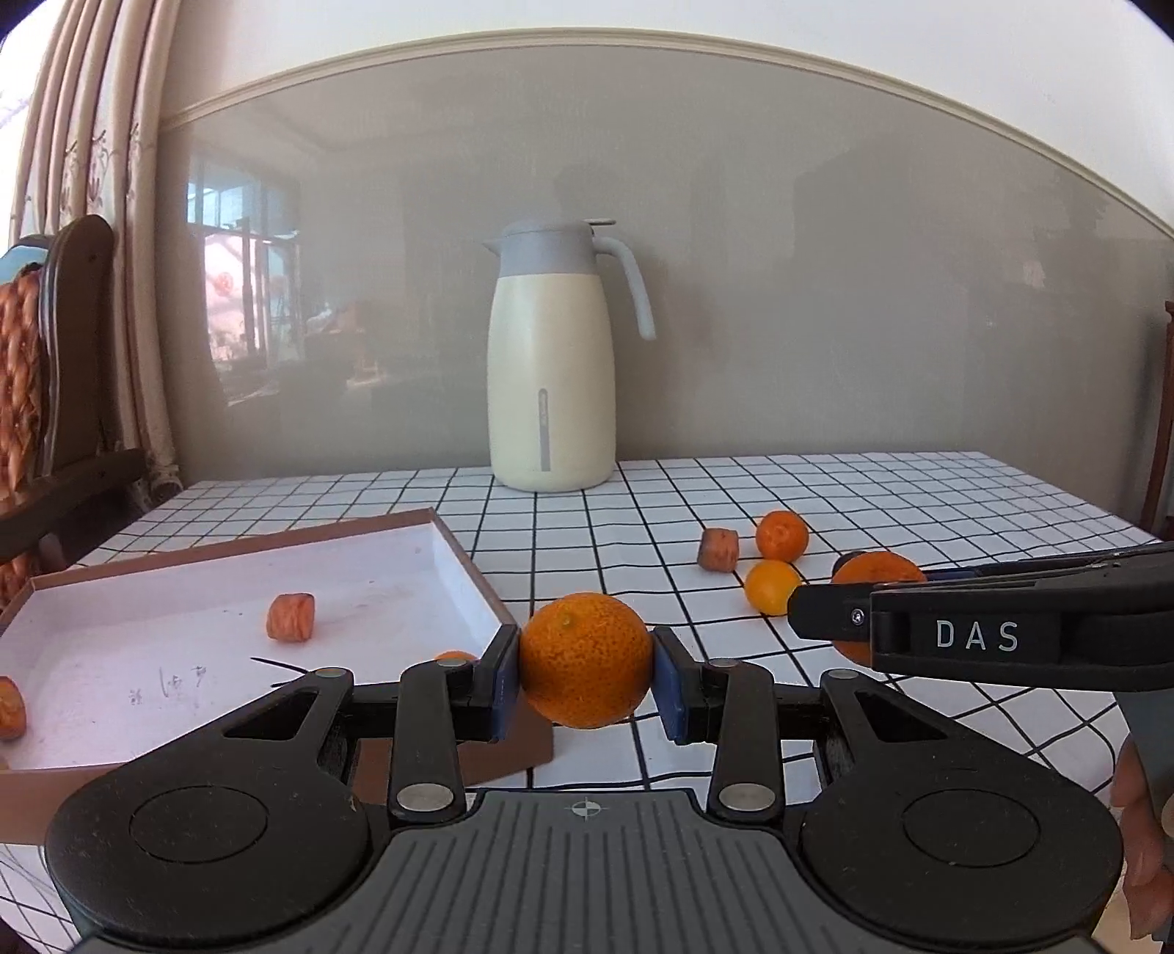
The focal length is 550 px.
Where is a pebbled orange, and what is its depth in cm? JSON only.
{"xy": [585, 650], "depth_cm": 12.8}
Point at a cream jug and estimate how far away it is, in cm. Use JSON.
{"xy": [552, 365], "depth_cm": 50.5}
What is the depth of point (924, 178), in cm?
57.4
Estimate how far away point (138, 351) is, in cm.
53.6
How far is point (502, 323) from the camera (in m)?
0.507
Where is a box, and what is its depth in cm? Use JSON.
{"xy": [189, 657], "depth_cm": 26.0}
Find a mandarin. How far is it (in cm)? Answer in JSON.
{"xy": [780, 534], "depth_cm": 37.5}
